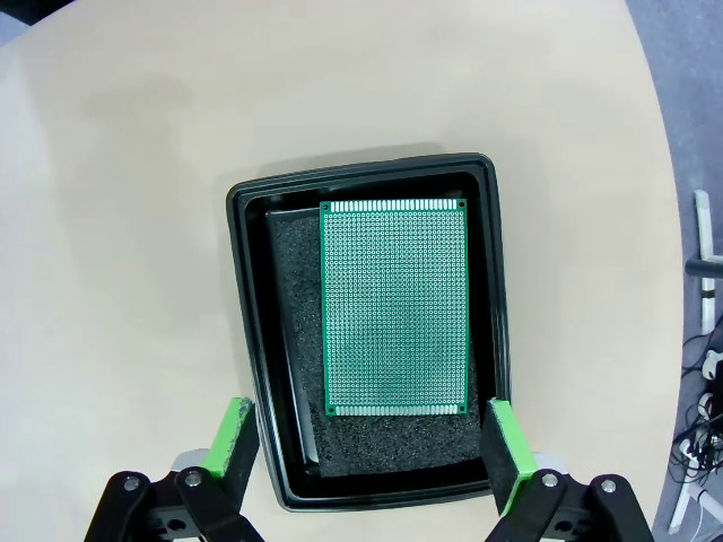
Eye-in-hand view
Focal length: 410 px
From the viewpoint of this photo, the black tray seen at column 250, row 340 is 0.211 meters away.
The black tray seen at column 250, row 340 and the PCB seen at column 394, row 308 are 0.080 meters apart.
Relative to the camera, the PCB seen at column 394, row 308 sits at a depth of 0.221 meters.
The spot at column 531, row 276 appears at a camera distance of 0.231 meters.
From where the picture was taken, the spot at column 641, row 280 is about 0.228 meters away.
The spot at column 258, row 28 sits 0.224 meters from the camera.
